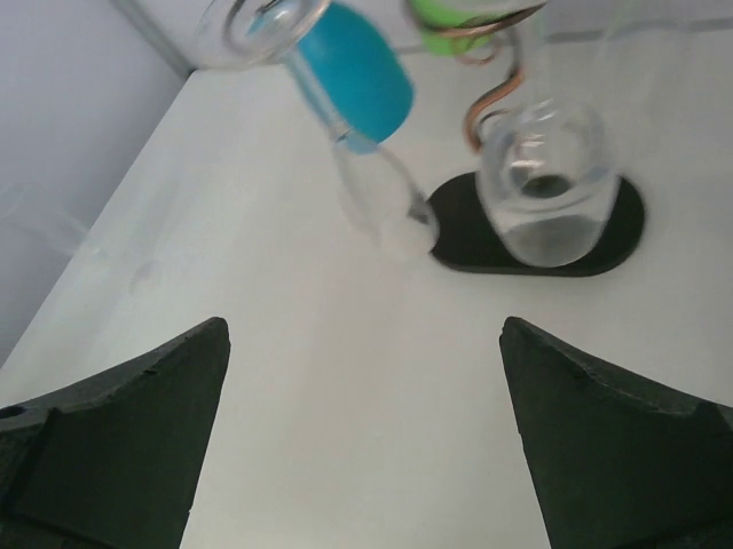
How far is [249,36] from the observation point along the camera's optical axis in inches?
8.09

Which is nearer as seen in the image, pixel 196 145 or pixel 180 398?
pixel 180 398

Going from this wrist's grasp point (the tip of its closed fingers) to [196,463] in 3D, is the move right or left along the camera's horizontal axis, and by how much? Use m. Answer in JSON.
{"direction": "left", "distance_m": 0.045}

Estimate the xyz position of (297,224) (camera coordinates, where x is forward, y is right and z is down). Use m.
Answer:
(0.604, -0.098, -0.067)

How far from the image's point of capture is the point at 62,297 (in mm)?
731

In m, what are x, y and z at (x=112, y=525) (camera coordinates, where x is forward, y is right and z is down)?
(0.082, -0.047, 0.046)

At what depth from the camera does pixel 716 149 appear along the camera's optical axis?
43.4cm

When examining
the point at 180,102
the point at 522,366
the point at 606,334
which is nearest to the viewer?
the point at 522,366

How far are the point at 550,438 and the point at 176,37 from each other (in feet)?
3.369

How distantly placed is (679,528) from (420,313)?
0.407 metres

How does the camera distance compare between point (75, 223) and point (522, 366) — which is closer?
point (522, 366)

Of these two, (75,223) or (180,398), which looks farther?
(75,223)

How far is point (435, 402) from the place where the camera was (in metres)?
0.425

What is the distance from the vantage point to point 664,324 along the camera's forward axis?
382 mm

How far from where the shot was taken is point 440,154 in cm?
56.5

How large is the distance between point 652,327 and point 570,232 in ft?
0.678

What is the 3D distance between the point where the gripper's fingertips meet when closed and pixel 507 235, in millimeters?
157

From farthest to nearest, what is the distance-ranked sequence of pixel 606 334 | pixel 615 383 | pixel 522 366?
pixel 606 334 → pixel 522 366 → pixel 615 383

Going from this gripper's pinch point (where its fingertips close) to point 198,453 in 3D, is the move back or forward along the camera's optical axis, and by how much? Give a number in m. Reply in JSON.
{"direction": "back", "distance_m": 0.028}

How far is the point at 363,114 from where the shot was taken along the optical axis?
34.7cm

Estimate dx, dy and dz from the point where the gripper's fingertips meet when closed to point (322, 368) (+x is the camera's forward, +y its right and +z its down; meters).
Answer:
(0.339, -0.050, 0.087)

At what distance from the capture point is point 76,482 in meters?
0.071

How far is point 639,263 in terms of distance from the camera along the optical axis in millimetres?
412

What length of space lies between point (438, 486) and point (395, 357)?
0.128m

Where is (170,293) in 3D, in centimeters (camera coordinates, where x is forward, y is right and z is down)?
(63.7, -28.6, 2.7)

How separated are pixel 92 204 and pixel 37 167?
0.356ft

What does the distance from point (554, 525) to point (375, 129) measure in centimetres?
31.1
